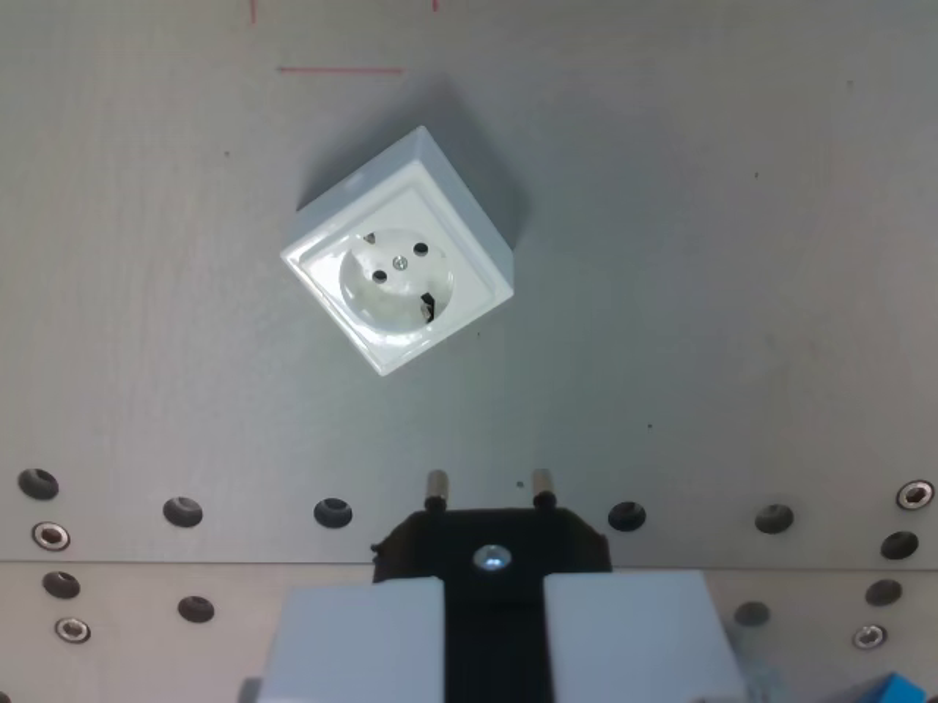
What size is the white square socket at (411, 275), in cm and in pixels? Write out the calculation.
Actual span ~ 7.0 cm
Endpoints: (345, 180), (451, 332)
Apparent span = sqrt((451 - 345)**2 + (332 - 180)**2) = 185 px
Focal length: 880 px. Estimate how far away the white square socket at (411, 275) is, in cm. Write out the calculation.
Distance from the camera = focal length * actual span / apparent span = 880 * 7.0 / 185 = 33.3 cm
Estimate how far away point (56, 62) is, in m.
0.327
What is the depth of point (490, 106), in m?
0.336
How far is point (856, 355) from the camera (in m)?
0.389
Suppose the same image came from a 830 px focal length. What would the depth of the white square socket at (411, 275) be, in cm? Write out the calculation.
Distance from the camera = focal length * actual span / apparent span = 830 * 7.0 / 185 = 31.4 cm
